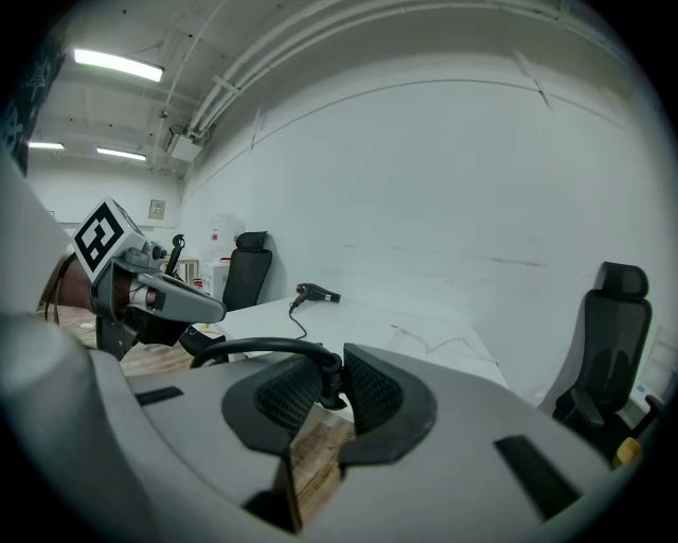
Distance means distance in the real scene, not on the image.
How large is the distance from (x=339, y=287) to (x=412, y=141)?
89.6 centimetres

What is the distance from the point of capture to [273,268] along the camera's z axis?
3.914 feet

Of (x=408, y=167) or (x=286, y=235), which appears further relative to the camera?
(x=286, y=235)

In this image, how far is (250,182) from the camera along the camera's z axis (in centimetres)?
138.6

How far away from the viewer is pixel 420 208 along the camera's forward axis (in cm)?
67.8

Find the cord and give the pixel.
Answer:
[249, 347]

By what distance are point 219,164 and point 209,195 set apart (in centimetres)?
52.6

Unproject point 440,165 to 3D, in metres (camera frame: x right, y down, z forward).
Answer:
(0.491, -0.484, 0.613)

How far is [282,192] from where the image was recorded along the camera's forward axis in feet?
3.73

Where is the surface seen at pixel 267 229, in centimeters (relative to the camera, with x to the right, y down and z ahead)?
(-56.9, -30.8, 122.8)

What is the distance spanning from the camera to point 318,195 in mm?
966

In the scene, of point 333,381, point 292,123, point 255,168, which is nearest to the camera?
point 333,381

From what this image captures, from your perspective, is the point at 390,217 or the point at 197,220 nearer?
the point at 390,217

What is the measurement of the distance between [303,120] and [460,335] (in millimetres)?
1738

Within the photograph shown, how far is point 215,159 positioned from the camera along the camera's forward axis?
2057 millimetres

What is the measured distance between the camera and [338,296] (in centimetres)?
80.7

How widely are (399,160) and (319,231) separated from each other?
0.60m

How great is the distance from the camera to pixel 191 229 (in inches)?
105.24
